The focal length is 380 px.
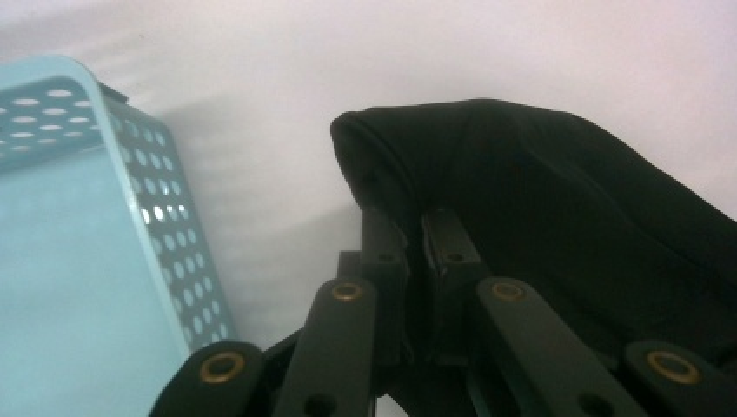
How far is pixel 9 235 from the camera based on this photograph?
234mm

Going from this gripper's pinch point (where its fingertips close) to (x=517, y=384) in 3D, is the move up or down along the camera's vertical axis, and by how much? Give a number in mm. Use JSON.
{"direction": "down", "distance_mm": 19}

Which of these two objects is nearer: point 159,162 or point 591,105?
point 159,162

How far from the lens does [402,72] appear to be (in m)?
0.252

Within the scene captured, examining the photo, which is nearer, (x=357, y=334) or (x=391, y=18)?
(x=357, y=334)

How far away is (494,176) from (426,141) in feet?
0.132

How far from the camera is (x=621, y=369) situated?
5.7 cm

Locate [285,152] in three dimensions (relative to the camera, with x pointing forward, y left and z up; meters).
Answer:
(0.249, 0.055, 0.037)

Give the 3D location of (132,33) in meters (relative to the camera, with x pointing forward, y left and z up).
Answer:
(0.238, 0.150, 0.111)

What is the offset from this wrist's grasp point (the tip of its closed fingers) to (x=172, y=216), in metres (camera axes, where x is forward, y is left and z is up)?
(0.086, 0.113, 0.003)

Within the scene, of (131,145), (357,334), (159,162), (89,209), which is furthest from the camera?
(89,209)

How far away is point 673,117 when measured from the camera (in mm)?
269

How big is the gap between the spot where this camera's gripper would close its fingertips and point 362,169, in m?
0.036

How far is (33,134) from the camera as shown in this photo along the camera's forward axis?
200 mm

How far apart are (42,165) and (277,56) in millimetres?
162

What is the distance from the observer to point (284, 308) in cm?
25.3

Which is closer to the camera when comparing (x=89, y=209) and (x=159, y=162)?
(x=159, y=162)

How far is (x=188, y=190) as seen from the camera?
241mm

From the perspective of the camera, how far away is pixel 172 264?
179 millimetres

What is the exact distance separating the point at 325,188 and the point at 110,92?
0.416 feet

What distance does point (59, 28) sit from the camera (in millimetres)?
234

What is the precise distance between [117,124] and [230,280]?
120mm

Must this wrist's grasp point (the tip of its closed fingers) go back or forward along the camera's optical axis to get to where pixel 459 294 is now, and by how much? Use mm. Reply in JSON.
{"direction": "back", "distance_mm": 34}

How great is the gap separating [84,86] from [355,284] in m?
0.157

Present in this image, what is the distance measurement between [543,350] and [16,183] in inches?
11.99

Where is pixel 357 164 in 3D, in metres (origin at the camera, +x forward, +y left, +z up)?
(0.140, 0.004, 0.017)

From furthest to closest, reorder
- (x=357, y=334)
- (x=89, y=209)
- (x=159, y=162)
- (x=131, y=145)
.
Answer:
(x=89, y=209), (x=159, y=162), (x=131, y=145), (x=357, y=334)
